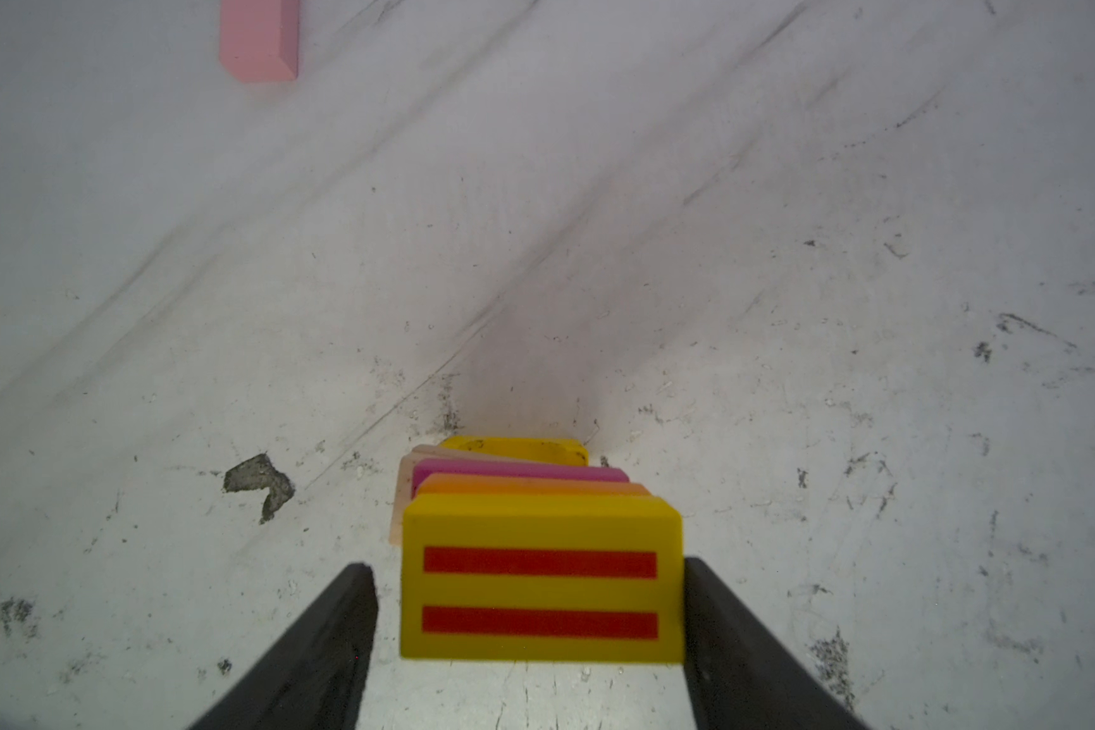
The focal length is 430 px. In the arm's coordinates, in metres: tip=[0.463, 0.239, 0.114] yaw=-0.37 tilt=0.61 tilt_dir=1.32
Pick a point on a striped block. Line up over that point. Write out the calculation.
Striped block: at (550, 578)
Where the gripper would land: (515, 582)
Offset right in the picture ≈ 0.008 m
Offset up in the picture ≈ 0.004 m
Picture right, in the arm's axes = (cos(yaw), sin(yaw)) = (cos(-0.37), sin(-0.37)) = (0.932, -0.362)
Picture up, in the arm's axes = (-sin(yaw), cos(yaw)) = (0.362, 0.932)
Move = offset right · picture right + offset up · picture up = 0.008 · (0.932, -0.362) + 0.004 · (0.362, 0.932) = (0.009, 0.001) m
Goal = tip + move = (0.463, 0.239) + (0.009, 0.001) = (0.472, 0.240) m
Distance to move = √(0.009² + 0.001²) = 0.009 m
Lined up before moving (within 0.02 m)? 0.009 < 0.02, so yes
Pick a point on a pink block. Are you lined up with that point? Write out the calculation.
Pink block: at (259, 0)
Where the gripper would land: (515, 582)
Offset right in the picture ≈ -0.124 m
Offset up in the picture ≈ 0.208 m
Picture right, in the arm's axes = (cos(yaw), sin(yaw)) = (cos(-0.37), sin(-0.37)) = (0.932, -0.362)
Picture up, in the arm's axes = (-sin(yaw), cos(yaw)) = (0.362, 0.932)
Move = offset right · picture right + offset up · picture up = -0.124 · (0.932, -0.362) + 0.208 · (0.362, 0.932) = (-0.040, 0.239) m
Goal = tip + move = (0.463, 0.239) + (-0.040, 0.239) = (0.423, 0.478) m
Distance to move = √((-0.040)² + 0.239²) = 0.242 m
Lined up (within 0.02 m)? 0.242 ≥ 0.02, so no
